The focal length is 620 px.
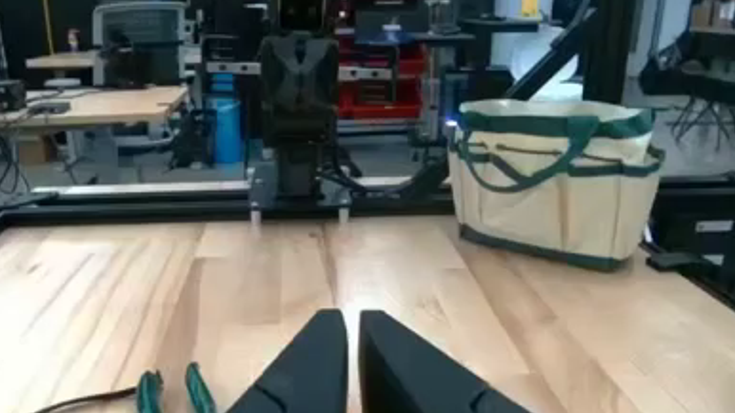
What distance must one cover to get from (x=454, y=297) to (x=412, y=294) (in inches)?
1.46

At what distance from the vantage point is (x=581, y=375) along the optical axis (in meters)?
0.45

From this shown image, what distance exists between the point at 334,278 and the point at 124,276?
0.21 metres

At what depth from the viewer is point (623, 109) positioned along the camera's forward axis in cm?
66.1

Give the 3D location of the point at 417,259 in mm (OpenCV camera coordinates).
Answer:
(50, 55, 641)

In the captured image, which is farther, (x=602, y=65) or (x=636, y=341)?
(x=602, y=65)

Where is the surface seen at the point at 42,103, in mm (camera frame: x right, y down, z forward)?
(-1156, -368, 2094)

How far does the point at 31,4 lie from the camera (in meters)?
4.50

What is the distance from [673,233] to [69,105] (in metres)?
1.98

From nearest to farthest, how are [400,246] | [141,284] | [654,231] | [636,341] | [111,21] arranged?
1. [636,341]
2. [141,284]
3. [400,246]
4. [654,231]
5. [111,21]

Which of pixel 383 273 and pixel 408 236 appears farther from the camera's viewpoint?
pixel 408 236

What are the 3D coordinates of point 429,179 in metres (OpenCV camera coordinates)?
(0.074, -0.032, 0.779)

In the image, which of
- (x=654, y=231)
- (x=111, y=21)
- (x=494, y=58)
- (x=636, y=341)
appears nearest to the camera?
(x=636, y=341)

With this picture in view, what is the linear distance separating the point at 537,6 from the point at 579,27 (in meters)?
3.38

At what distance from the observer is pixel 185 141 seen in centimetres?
230.8

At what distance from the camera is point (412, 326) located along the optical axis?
50.6cm

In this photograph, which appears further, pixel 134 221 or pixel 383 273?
pixel 134 221

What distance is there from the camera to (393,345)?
0.289 feet

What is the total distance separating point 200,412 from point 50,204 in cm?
50.8

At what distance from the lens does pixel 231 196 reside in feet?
2.63

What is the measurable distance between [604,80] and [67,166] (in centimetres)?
318.2

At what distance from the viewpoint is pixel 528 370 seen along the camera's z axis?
0.45m

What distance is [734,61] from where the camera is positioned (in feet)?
2.94
